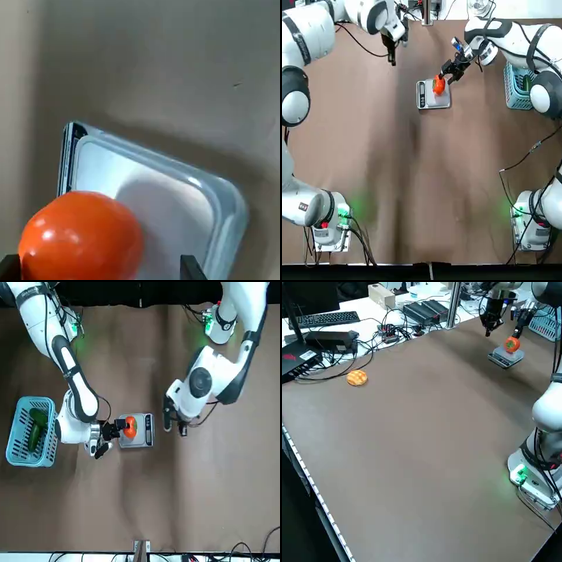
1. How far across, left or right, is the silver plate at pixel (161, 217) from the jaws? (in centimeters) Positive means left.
-3.8
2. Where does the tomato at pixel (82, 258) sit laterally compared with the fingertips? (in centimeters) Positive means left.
0.9
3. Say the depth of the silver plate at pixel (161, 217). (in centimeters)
18.0
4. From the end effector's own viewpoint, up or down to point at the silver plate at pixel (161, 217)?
up
